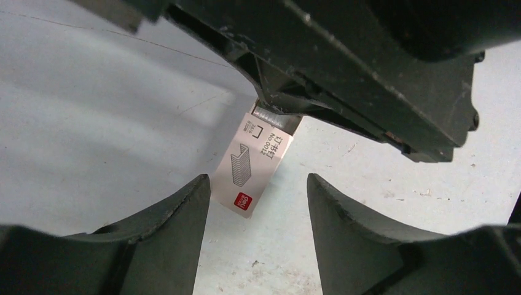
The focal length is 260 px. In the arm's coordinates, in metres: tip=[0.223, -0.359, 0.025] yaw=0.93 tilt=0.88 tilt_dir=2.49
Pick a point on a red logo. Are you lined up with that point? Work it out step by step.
Red logo: at (243, 201)
Going straight down, the gripper lands at: (258, 179)
Offset right in the image ~ -0.008 m
Offset up in the image ~ -0.012 m
Image right, in the arm's axes = (cos(yaw), sin(yaw)) = (cos(0.93), sin(0.93)) = (0.598, 0.802)
Image up, in the arm's axes = (-sin(yaw), cos(yaw)) = (-0.802, 0.598)
Move = offset right * image right + offset up * image up = -0.008 * (0.598, 0.802) + (-0.012) * (-0.802, 0.598) = (0.005, -0.014) m
Goal = tip + move = (0.223, -0.359) + (0.005, -0.014) = (0.228, -0.373) m
Distance to move = sqrt(0.005**2 + (-0.014)**2) = 0.015 m
Lined up (within 0.02 m)? 0.015 < 0.02, so yes
